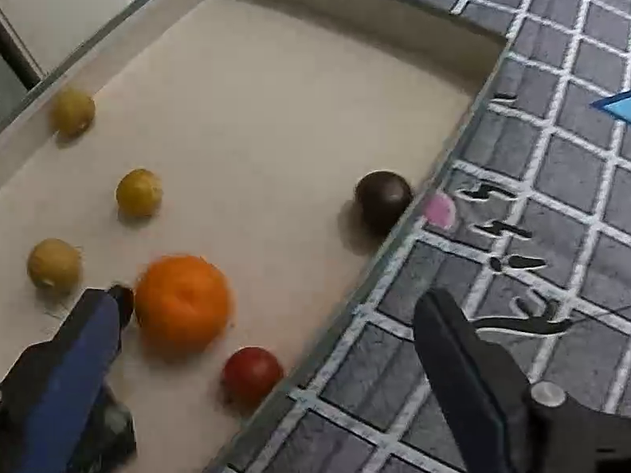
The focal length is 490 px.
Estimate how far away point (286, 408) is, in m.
0.175
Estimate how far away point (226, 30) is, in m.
0.302
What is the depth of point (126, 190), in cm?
22.1
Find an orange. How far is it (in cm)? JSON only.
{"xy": [181, 293], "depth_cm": 17.2}
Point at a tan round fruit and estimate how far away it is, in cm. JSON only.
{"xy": [52, 260], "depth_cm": 20.1}
